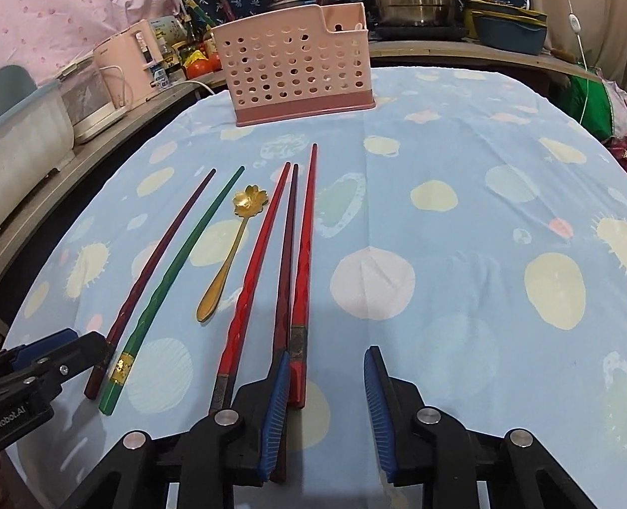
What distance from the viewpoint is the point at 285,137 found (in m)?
0.32

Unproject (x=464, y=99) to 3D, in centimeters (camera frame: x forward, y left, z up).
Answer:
(34.2, -19.6, 21.2)

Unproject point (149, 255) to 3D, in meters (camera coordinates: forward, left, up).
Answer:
(0.225, 0.132, 0.002)

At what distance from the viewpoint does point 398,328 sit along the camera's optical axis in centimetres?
13.9

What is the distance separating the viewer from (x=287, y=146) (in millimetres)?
302

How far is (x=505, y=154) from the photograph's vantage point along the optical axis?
22.9 cm

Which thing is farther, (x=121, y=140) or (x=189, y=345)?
(x=121, y=140)

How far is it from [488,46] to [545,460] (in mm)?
981

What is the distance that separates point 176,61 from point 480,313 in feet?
4.06

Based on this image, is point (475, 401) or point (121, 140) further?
point (121, 140)

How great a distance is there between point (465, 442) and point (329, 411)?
71mm

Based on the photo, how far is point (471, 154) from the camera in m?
0.23

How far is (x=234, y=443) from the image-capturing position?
0.06 meters

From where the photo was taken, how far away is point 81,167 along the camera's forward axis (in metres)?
0.39

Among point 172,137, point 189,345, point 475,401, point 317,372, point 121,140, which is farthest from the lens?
point 121,140

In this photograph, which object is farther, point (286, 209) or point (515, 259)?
point (286, 209)

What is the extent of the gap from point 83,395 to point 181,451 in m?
0.15

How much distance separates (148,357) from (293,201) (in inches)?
5.80

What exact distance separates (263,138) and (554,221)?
0.29 m

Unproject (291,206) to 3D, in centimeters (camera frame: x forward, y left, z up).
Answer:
(22.5, 1.6, 3.5)

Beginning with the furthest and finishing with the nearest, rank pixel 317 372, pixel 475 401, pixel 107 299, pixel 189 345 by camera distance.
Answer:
pixel 107 299 > pixel 189 345 > pixel 317 372 > pixel 475 401

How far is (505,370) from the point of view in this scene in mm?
111

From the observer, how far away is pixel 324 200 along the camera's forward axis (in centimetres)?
22.3
